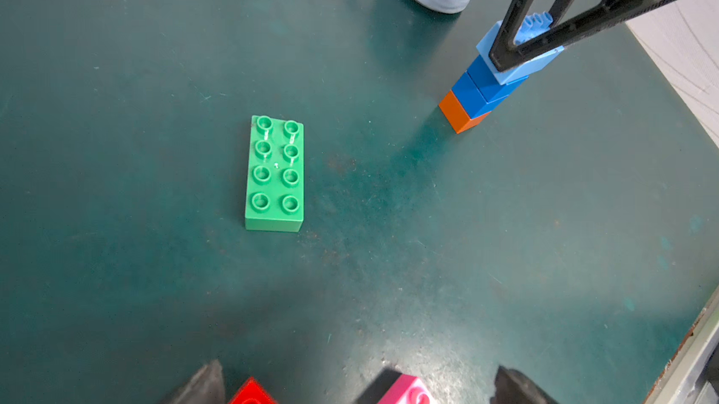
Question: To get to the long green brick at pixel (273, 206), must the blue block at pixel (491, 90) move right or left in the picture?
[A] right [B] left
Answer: B

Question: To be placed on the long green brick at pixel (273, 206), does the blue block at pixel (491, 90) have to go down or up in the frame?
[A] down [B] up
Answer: A

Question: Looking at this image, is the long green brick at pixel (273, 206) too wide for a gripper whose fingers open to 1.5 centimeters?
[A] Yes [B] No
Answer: A

